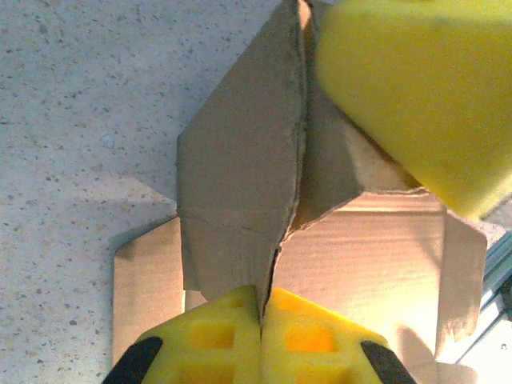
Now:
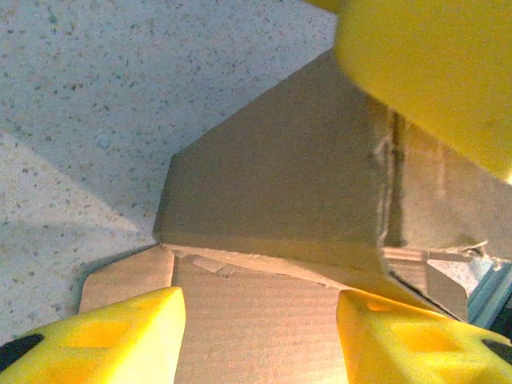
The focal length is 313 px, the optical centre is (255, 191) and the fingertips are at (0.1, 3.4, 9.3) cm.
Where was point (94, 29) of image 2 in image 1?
[82, 30]
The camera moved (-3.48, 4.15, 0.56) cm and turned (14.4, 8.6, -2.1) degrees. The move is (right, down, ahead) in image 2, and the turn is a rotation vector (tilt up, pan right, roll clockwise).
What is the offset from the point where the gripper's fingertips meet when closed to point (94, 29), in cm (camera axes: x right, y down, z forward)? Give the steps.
Match in image 1: (82, 30)
Lens distortion: small
With the camera's turn undone = (82, 30) rotated by (-14.4, -8.6, 2.1) degrees = (41, 103)
Disparity in y = 103 − 29 = 74 px
Pixels from centre = 103 − 191 = -88 px
Depth = (focal length × move down − pixels from centre × move ahead) ÷ disparity = (313 × 4.15 − (-88) × 0.56) ÷ 74 = (1298.95 − (-49.28)) ÷ 74 = 1348.23 ÷ 74 = 18.2 cm
Right of the camera ≈ -9.5 cm
Down from the camera ≈ -9.6 cm
Offset = (right, down, depth) − fingertips = (-9.5, -9.6, 18.2) − (0.1, 3.4, 9.3) = (-9.6, -13.0, 8.9) cm
Is that point where the fingertips would close? no
